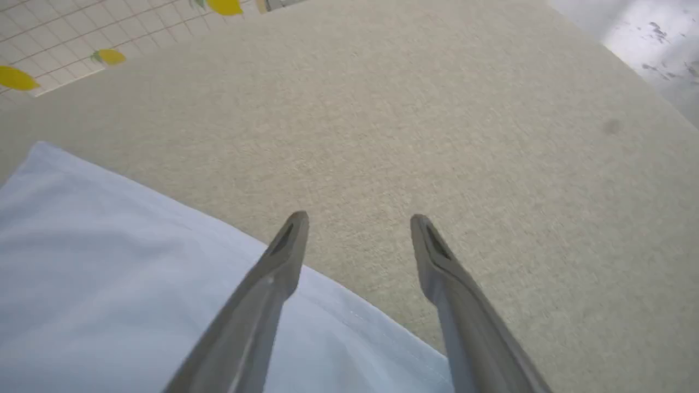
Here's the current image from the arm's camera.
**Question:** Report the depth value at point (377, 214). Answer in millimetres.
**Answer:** Around 177mm.

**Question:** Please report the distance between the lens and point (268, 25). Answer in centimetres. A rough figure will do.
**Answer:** Around 30cm.

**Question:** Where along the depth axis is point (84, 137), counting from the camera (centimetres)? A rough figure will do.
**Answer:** Around 24cm.

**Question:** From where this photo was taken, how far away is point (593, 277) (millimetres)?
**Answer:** Around 153mm.

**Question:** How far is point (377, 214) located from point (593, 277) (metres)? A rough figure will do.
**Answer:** Around 0.13m.

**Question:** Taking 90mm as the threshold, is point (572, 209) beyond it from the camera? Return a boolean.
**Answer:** True

